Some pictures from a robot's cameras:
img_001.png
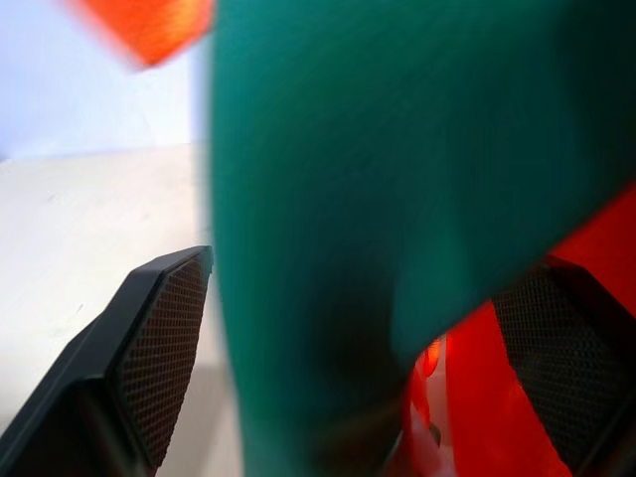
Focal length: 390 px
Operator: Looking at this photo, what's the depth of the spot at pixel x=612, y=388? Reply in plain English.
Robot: Somewhere near 6.0cm.
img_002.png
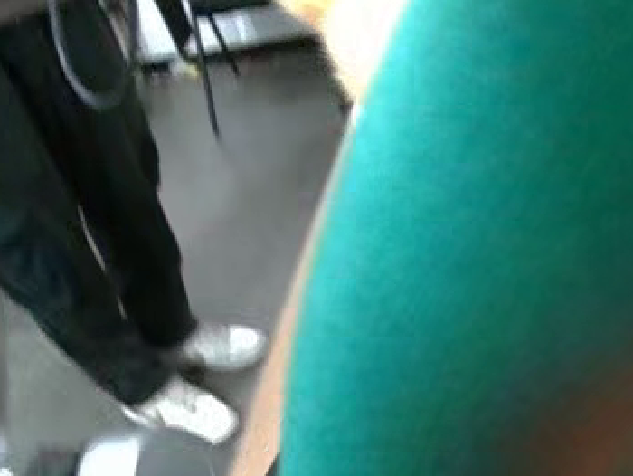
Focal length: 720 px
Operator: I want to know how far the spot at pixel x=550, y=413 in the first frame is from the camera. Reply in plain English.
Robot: The spot at pixel x=550, y=413 in the first frame sits about 7.5cm away.
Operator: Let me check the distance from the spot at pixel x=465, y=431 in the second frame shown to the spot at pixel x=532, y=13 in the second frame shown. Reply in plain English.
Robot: Just about 2.6cm.
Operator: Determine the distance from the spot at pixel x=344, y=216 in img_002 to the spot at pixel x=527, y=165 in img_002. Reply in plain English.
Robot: That's roughly 1.2cm.
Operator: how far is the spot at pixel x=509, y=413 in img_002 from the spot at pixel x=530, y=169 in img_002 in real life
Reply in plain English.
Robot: 1.6cm
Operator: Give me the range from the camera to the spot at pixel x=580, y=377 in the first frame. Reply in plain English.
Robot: About 6.7cm.
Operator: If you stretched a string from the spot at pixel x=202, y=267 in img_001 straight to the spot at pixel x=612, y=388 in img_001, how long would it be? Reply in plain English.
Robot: About 7.6cm apart.
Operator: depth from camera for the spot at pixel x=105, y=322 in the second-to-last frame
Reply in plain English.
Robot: I'd say 6.5cm.
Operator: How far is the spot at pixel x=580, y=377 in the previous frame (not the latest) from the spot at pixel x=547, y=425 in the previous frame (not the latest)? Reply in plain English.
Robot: Around 1.5cm.
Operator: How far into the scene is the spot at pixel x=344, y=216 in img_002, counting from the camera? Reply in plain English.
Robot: About 4.8cm.
